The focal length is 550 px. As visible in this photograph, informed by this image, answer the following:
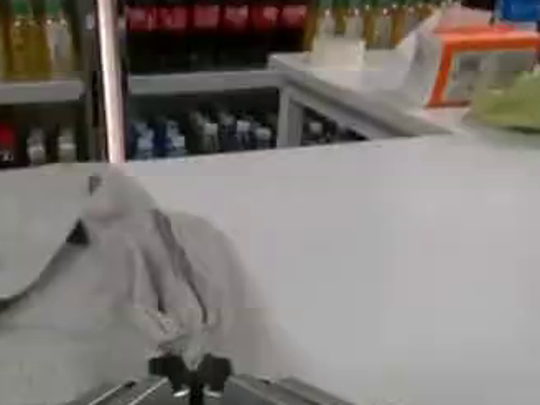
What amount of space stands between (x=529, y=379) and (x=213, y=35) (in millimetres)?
1127

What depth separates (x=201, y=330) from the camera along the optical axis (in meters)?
0.27

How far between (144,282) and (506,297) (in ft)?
0.70

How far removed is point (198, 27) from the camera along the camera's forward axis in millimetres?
1243

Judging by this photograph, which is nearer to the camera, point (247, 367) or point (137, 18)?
point (247, 367)

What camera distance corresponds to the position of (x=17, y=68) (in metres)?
1.12

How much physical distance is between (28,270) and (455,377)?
0.23m

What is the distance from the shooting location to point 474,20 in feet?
2.77

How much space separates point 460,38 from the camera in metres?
0.77

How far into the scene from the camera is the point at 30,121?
4.273ft

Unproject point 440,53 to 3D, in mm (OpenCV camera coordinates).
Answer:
(214, -190, 771)

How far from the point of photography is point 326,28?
4.467 ft

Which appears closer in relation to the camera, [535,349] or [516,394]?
[516,394]

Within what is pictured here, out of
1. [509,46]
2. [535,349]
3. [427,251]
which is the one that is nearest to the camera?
[535,349]

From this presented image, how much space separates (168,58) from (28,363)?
1.10 m

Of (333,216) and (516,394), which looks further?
(333,216)

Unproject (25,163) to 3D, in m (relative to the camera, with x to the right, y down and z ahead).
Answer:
(-0.559, -0.091, 1.185)

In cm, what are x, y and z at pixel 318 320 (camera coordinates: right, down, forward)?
(2.5, 6.4, 30.0)

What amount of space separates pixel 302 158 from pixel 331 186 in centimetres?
7.5

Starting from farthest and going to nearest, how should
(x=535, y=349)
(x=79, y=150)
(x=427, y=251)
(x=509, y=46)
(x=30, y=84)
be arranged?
(x=79, y=150) → (x=30, y=84) → (x=509, y=46) → (x=427, y=251) → (x=535, y=349)

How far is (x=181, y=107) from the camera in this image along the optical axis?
1463 mm

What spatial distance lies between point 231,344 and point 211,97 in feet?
4.13

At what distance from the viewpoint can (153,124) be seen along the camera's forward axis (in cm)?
142.7
